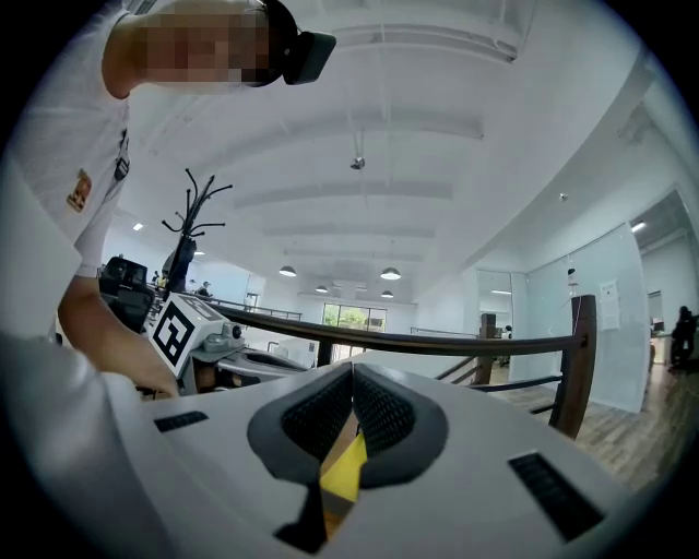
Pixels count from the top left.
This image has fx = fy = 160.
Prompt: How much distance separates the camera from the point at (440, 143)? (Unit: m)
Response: about 2.092 m

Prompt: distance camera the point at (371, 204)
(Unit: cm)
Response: about 383.3 cm

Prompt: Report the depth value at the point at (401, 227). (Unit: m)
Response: about 4.500 m

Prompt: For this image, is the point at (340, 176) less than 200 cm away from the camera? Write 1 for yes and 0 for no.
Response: 0

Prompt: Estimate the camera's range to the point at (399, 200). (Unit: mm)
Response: about 3598 mm

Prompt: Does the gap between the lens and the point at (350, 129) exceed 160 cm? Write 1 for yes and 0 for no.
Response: 1

